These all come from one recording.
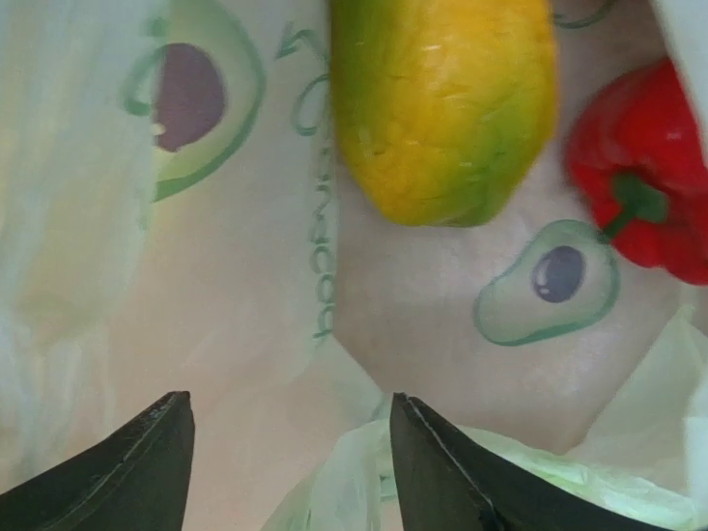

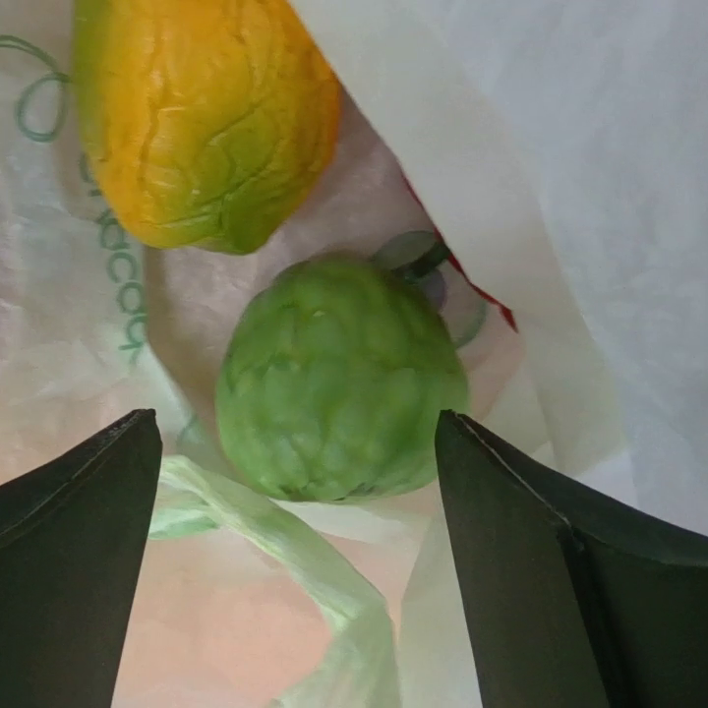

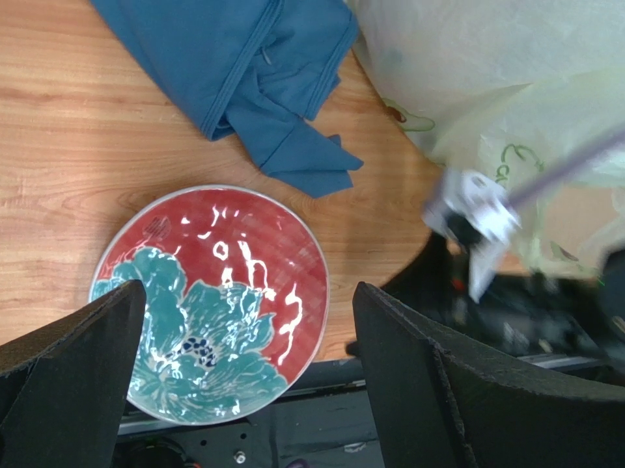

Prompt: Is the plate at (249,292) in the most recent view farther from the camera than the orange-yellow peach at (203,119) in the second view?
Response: Yep.

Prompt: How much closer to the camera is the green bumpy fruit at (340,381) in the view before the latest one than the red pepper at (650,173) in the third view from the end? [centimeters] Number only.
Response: 4.3

